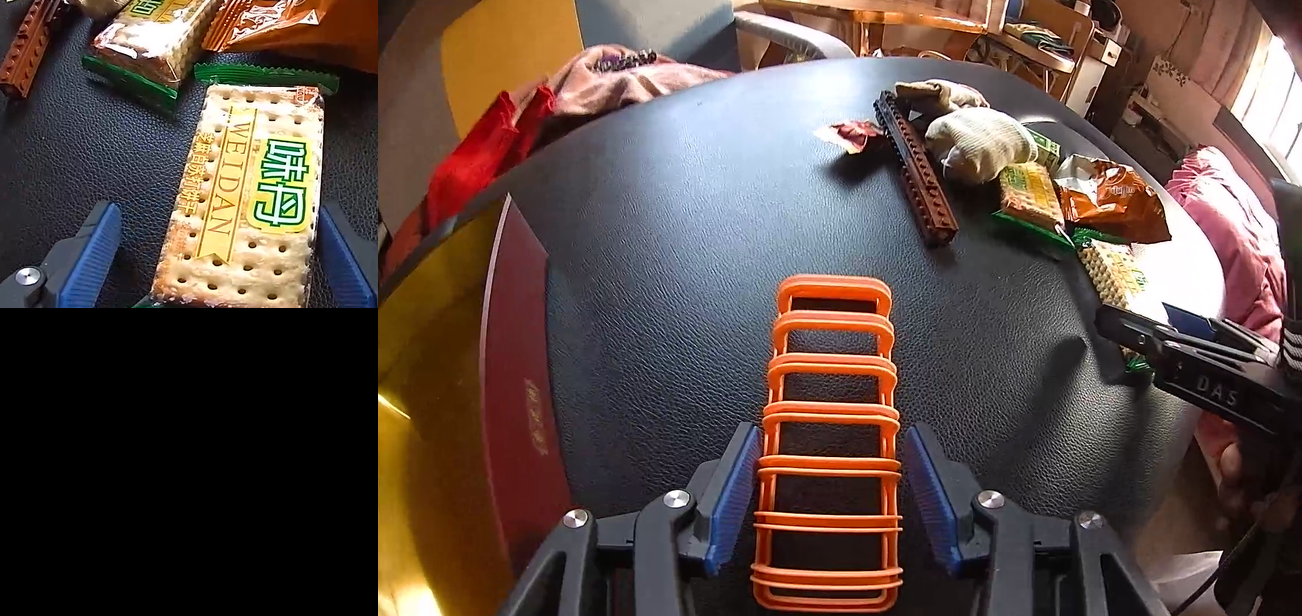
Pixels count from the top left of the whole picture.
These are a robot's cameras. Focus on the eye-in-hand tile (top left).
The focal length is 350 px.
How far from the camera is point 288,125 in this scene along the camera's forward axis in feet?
0.41

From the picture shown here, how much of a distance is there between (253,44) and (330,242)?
9.3 cm

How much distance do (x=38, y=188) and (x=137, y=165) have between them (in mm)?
51

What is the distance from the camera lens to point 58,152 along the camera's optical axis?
16.3 centimetres

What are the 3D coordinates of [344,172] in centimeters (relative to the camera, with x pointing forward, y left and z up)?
(13.5, -6.4, -0.9)

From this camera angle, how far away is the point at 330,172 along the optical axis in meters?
0.14

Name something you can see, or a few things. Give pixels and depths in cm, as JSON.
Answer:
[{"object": "cracker pack", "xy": [250, 209], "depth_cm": 11.1}, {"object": "brown brick strip", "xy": [41, 32], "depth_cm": 18.7}, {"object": "orange bag", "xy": [352, 10], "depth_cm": 12.1}]

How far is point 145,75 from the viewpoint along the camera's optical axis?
0.16 metres

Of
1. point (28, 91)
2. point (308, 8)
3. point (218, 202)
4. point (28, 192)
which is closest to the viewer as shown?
point (218, 202)

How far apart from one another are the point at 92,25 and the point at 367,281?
0.20 metres

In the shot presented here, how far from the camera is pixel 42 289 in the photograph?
2.97 inches

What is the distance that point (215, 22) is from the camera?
0.16m

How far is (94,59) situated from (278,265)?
13.2 cm

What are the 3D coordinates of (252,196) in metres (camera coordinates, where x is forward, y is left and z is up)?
(0.114, -0.021, -0.014)

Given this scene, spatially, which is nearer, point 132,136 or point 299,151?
point 299,151

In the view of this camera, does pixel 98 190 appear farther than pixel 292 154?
Yes

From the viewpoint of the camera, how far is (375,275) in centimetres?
7.5

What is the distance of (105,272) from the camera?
4.16 inches
